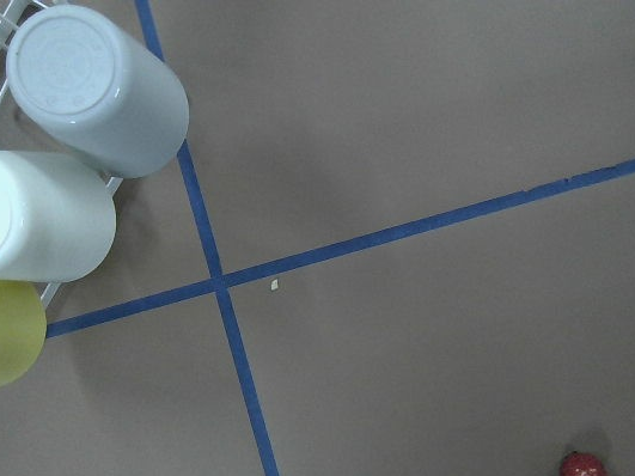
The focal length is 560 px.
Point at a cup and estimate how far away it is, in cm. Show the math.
Pixel: (85, 80)
Opposite edges: (20, 29), (175, 153)
Span in the image = √((175 − 20)² + (153 − 29)²) = 198 px
True span ≈ 9.6 cm
Distance = focal length × true span ÷ span in the image = 560 × 9.6 ÷ 198 = 27.2 cm
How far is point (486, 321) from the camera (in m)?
0.408
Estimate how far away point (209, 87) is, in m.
0.406
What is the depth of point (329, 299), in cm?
40.8
